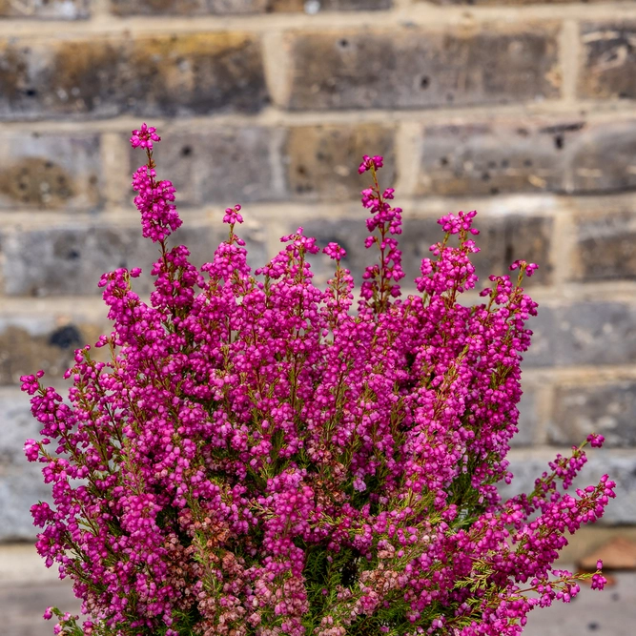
> Give me the depth of the weathered brick near <422, 68>.
38.8 in.
> What size is the weathered brick near <422, 68> along its longest edge?
8.4 in.
